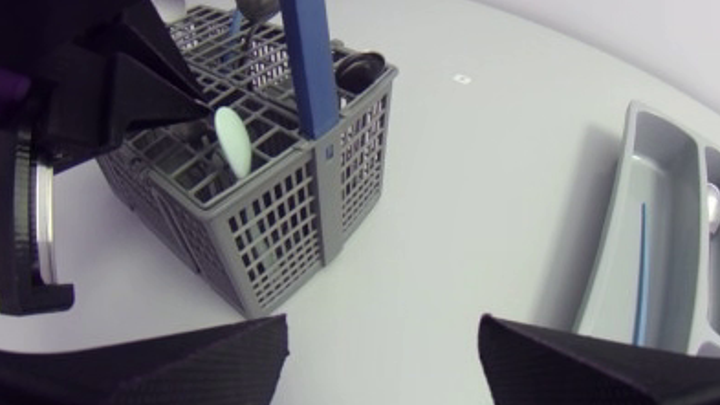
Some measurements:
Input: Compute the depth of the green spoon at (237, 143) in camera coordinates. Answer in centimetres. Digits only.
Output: 17.0
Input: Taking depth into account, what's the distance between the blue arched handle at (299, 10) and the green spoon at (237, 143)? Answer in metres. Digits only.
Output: 0.061
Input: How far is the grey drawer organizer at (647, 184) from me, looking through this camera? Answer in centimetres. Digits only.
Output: 35.0
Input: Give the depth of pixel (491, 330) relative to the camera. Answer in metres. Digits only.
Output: 0.099
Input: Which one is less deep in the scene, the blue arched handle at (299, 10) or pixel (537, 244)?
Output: blue arched handle at (299, 10)
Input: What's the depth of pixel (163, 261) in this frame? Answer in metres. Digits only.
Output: 0.292
